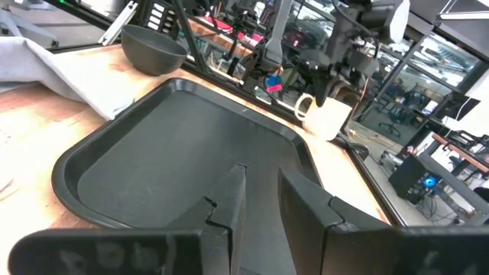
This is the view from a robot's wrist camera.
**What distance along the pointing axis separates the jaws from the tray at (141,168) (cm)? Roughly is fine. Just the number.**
18

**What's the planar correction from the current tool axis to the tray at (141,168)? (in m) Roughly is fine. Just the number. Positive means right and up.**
[-0.14, -0.09]

